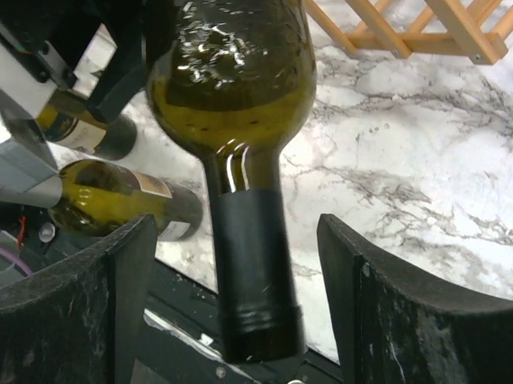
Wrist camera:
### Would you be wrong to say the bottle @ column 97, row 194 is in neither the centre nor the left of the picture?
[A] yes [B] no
A

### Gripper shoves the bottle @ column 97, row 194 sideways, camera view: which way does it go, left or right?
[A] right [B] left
B

